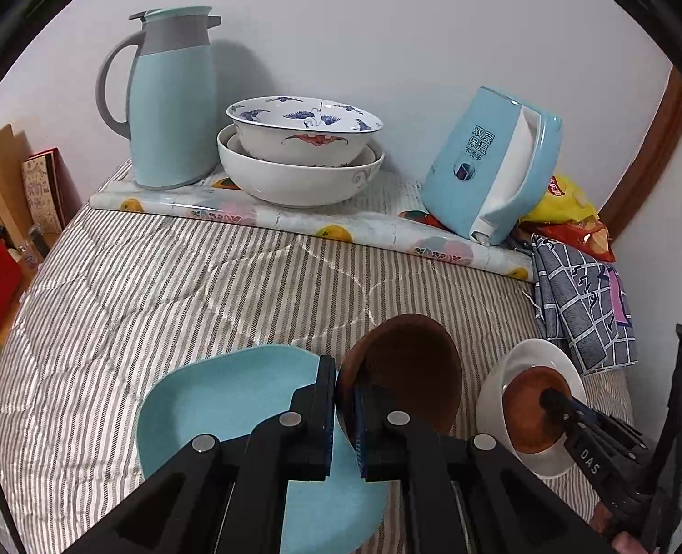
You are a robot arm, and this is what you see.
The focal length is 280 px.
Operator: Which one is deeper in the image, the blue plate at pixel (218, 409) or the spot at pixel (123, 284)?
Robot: The spot at pixel (123, 284).
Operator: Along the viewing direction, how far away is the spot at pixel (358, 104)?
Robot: 0.358 meters.
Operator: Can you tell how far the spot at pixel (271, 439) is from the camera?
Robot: 0.065 meters.
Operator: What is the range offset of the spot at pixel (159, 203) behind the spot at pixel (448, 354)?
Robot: 0.139 meters.
